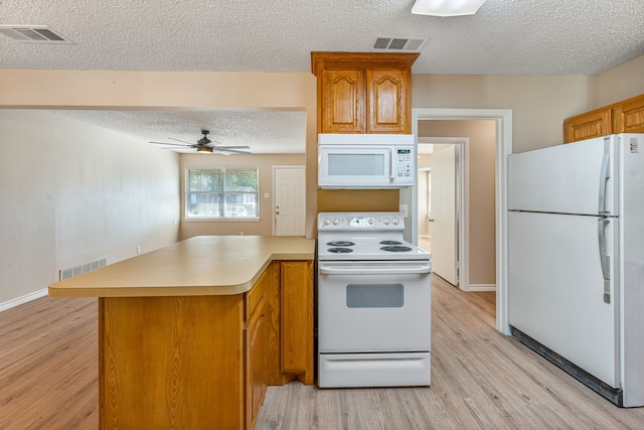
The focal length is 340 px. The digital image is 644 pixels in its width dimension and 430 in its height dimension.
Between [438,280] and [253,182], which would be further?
[253,182]

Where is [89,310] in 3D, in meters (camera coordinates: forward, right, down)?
(3.61, -2.47, 1.01)

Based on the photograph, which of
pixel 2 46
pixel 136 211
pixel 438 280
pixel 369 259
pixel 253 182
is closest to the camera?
pixel 369 259

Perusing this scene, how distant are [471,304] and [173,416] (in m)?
3.33

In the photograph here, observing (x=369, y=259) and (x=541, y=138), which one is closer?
(x=369, y=259)

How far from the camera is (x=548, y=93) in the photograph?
304 centimetres

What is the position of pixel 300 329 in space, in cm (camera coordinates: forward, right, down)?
(218, -14, 73)

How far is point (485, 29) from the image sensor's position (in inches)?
87.2

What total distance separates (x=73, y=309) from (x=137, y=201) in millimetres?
2836

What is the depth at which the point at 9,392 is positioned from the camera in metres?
2.10

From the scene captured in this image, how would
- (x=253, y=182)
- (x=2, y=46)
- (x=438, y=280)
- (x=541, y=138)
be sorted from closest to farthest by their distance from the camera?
1. (x=2, y=46)
2. (x=541, y=138)
3. (x=438, y=280)
4. (x=253, y=182)

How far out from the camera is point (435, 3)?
5.94 ft

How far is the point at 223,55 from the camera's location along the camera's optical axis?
2629 millimetres

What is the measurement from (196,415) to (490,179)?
415 centimetres

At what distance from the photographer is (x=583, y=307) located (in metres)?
2.17

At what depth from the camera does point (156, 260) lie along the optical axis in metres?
1.91

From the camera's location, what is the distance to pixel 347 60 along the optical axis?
257 centimetres

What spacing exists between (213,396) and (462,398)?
4.83 ft

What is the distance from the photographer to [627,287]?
76.1 inches

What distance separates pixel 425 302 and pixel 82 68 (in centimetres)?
331

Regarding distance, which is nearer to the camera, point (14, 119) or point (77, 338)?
point (77, 338)

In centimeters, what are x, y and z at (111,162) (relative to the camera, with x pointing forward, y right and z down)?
(539, -334, -83)

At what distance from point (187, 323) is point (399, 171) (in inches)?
66.9
